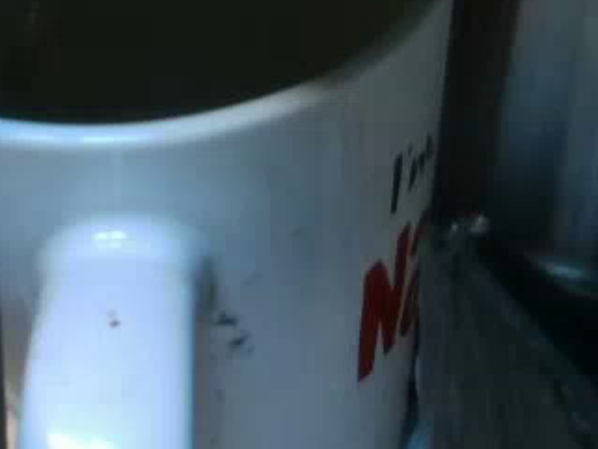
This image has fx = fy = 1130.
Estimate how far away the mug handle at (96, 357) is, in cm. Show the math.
Actual size ≈ 1.6 cm
Endpoints: (28, 355), (194, 360)
Size in the image = √((194 − 28)² + (360 − 355)²) = 166 px
Depth = focal length × actual size ÷ size in the image = 1130 × 1.6 ÷ 166 = 10.9 cm
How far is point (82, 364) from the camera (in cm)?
11.1
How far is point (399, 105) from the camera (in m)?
0.133
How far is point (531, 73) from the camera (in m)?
0.189
